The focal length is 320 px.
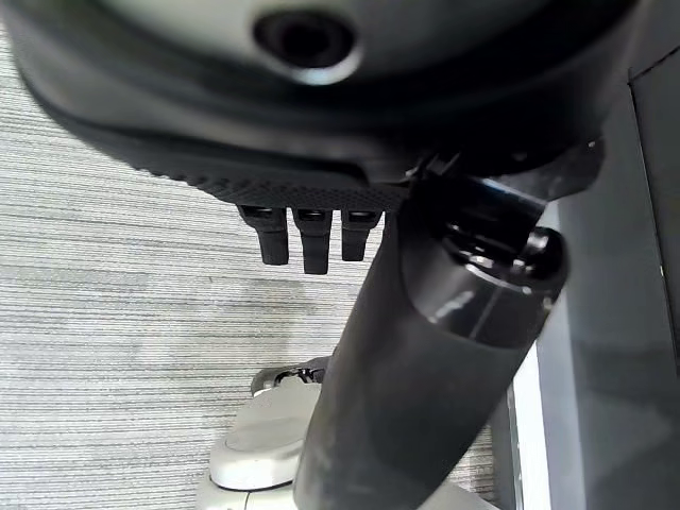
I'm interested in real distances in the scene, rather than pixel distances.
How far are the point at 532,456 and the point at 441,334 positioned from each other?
528mm

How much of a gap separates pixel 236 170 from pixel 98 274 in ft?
1.991

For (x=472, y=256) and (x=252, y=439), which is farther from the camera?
(x=252, y=439)

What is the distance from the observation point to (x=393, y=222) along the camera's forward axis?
7.4cm

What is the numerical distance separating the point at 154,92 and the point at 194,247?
0.550 meters

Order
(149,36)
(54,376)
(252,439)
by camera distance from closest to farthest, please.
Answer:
(149,36)
(252,439)
(54,376)

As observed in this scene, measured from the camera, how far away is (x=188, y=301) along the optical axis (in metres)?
0.524

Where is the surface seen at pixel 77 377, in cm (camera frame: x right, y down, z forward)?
(-42.6, 17.0, 49.0)

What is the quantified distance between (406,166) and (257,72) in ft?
0.097

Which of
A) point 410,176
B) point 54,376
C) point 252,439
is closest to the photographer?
point 410,176

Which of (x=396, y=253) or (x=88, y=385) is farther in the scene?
(x=88, y=385)

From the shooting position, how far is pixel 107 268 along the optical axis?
0.525m

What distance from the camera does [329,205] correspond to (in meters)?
0.081

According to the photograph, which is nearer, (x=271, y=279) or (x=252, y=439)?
(x=252, y=439)

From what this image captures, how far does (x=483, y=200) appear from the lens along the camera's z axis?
2.52 inches

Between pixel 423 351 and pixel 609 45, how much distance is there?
59 mm

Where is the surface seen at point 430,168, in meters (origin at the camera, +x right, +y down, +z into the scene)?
(0.015, -0.019, 0.062)

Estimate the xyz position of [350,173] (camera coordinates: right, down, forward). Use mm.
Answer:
(-1, -18, 62)

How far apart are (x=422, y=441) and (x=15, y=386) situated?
67.0 centimetres

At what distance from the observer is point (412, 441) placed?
0.080 m

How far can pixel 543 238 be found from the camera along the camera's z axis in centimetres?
6.7

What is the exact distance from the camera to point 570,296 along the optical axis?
473mm

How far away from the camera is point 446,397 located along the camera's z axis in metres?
0.071
